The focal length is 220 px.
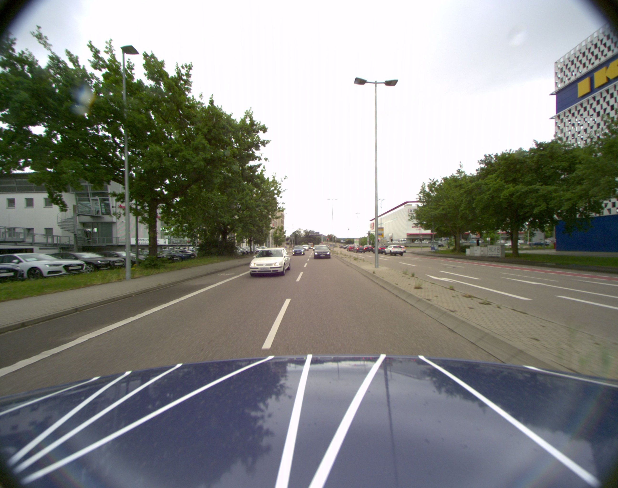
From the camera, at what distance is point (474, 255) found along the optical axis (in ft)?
101

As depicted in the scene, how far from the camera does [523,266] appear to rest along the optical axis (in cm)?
1854

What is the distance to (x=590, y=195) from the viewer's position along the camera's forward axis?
51.9ft

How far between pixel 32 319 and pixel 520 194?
30877mm

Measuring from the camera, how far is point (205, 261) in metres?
19.6

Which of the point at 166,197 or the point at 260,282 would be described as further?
the point at 166,197

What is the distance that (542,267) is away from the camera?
18.2m

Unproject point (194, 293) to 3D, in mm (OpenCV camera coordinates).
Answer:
(-4285, 1749, 8019)

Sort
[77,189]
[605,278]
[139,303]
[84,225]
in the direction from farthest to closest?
[84,225], [605,278], [77,189], [139,303]

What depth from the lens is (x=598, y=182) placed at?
602 inches

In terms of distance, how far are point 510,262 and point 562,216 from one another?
19.8ft

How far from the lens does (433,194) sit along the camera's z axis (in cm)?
3609

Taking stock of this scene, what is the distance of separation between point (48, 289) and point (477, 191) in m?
35.3

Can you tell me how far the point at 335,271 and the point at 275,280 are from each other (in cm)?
383

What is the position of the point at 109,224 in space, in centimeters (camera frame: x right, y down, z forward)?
(-2835, -308, 3068)

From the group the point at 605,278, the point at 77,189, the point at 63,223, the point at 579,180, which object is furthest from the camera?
the point at 63,223

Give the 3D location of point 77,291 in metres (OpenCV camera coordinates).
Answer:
(-8.31, 1.61, 7.76)

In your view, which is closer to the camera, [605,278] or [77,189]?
[77,189]

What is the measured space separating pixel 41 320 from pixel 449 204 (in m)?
37.8

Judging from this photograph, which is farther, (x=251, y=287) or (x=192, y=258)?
(x=192, y=258)

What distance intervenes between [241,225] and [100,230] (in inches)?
1125

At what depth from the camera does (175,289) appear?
8671mm

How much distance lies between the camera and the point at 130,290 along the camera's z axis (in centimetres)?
818
